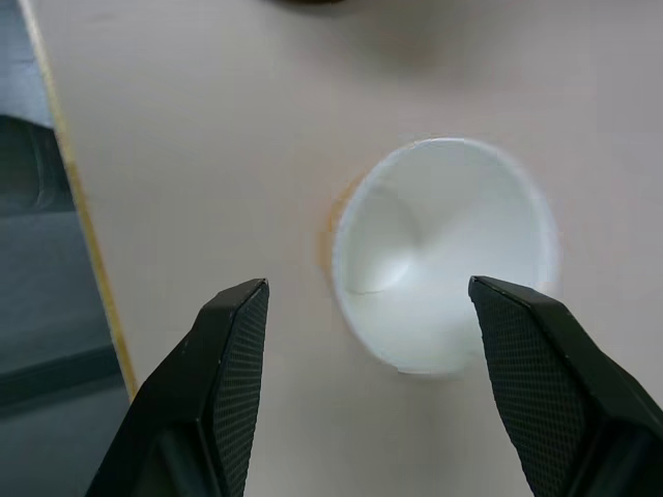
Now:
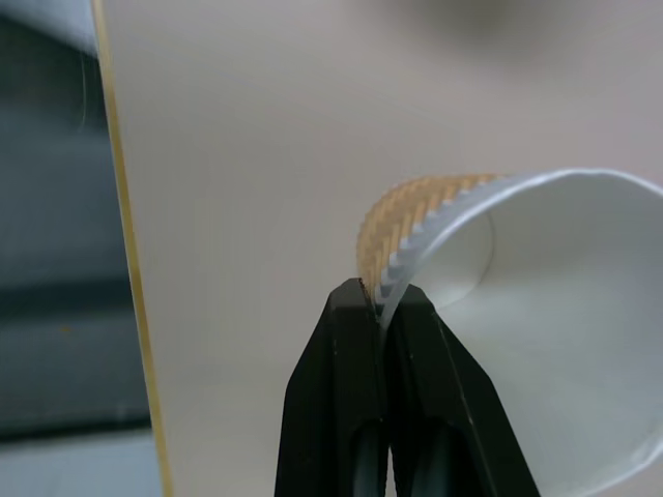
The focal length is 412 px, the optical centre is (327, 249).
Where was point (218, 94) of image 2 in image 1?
[204, 168]
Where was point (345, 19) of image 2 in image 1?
[313, 82]
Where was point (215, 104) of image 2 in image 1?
[203, 177]
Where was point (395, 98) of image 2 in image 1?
[369, 146]
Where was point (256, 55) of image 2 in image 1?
[235, 127]
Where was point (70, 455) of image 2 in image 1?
out of view
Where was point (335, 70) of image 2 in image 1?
[310, 129]
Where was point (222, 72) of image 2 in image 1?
[205, 148]
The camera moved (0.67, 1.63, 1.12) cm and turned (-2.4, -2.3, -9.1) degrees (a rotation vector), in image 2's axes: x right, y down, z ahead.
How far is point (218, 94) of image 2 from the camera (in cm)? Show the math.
In image 1: (204, 168)
Lens distortion: small
With the camera's turn undone = (204, 168) rotated by (2.4, 2.3, 9.1) degrees = (236, 134)
Disparity in y = 134 - 94 = 40 px
Pixels from centre = 134 - 249 = -115 px
Depth = (focal length × move down - pixels from centre × move ahead) / disparity = (412 × 1.63 - (-115) × 1.12) / 40 = (671.56 - (-128.8)) / 40 = 800.36 / 40 = 20.0 cm
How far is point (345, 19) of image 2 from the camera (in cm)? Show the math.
In image 1: (313, 82)
Lens distortion: small
With the camera's turn undone = (313, 82) rotated by (2.4, 2.3, 9.1) degrees = (358, 63)
Disparity in y = 63 - 19 = 44 px
Pixels from centre = 63 - 249 = -186 px
Depth = (focal length × move down - pixels from centre × move ahead) / disparity = (412 × 1.63 - (-186) × 1.12) / 44 = (671.56 - (-208.32)) / 44 = 879.88 / 44 = 20.0 cm
